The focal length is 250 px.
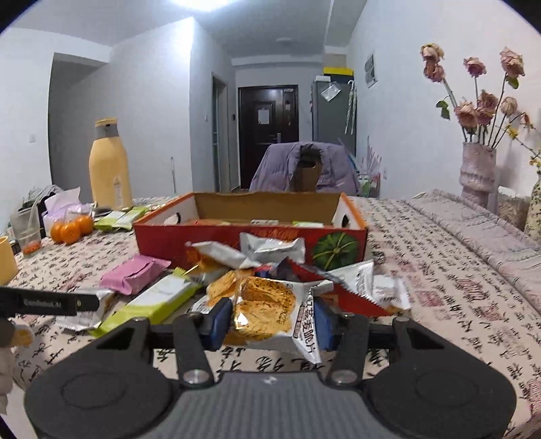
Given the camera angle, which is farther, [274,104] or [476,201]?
[274,104]

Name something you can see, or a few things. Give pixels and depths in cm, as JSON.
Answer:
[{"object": "crisp packet", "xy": [271, 311], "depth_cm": 12.9}]

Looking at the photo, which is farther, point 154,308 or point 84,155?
point 84,155

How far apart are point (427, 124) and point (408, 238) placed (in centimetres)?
107.4

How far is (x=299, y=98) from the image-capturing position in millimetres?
4171

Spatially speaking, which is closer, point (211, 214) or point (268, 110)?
point (211, 214)

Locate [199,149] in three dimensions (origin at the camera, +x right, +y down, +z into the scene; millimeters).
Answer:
(-909, -1210, 2950)

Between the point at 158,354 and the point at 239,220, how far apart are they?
37.7cm

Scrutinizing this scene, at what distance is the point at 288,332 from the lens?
117mm

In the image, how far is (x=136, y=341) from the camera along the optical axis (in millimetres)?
70

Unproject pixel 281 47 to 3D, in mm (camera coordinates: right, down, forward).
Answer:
(166, -3320, 3274)

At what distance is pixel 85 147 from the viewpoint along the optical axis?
2683 mm

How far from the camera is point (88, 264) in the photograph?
0.35 metres

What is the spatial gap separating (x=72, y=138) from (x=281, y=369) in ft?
13.78

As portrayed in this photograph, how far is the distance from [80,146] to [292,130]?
373.4 centimetres

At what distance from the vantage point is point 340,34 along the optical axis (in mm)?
2391

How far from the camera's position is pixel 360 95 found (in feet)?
7.90

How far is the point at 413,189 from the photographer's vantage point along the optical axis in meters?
1.36
